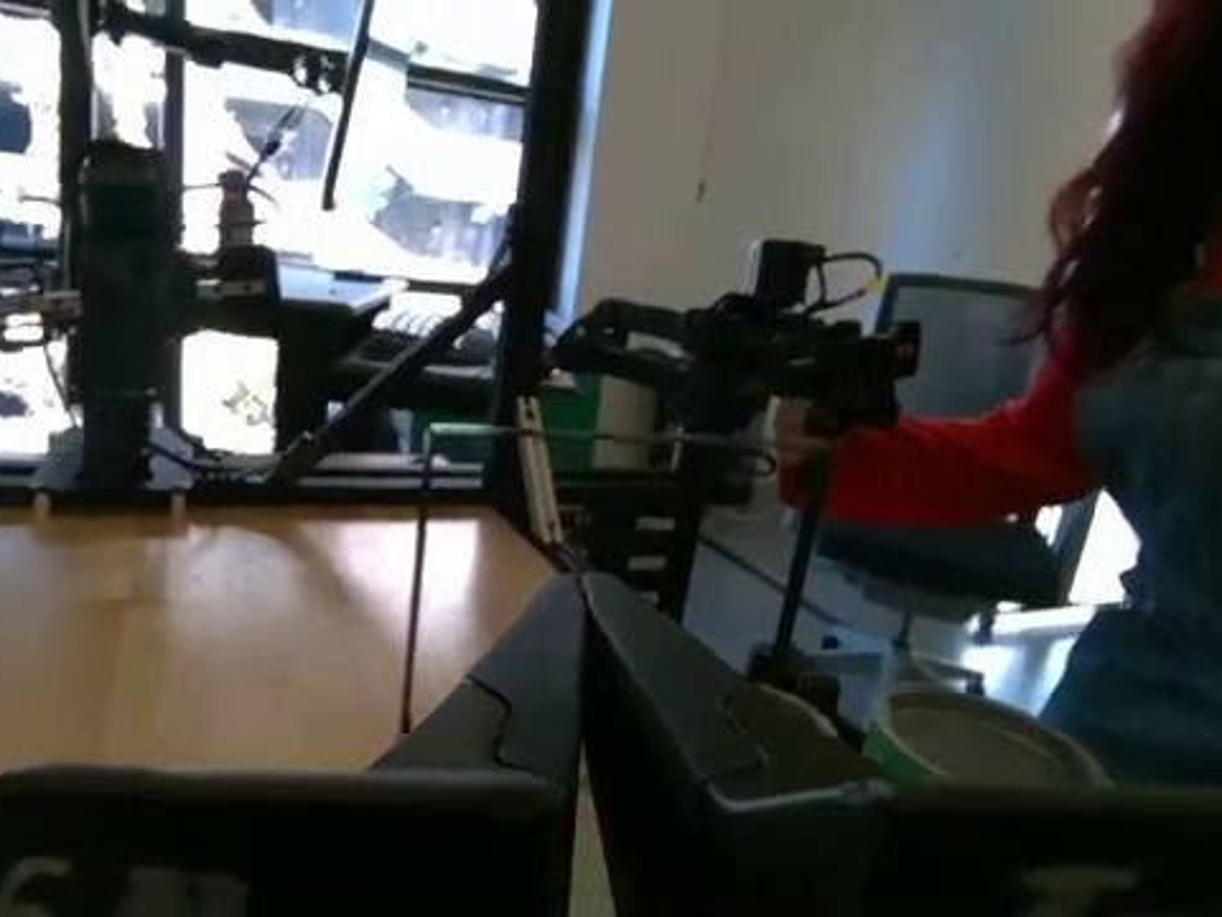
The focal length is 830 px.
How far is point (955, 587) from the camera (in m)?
1.675
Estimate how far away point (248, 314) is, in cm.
59.9
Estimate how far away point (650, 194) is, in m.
2.995
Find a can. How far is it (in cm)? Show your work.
Pixel: (945, 737)
Edge pixels: (870, 733), (1081, 744)
Apparent size = sqrt((1081 - 870)^2 + (744 - 733)^2) = 211 px
Actual size ≈ 6.5 cm
Depth = focal length * actual size / apparent size = 830 * 6.5 / 211 = 25.6 cm
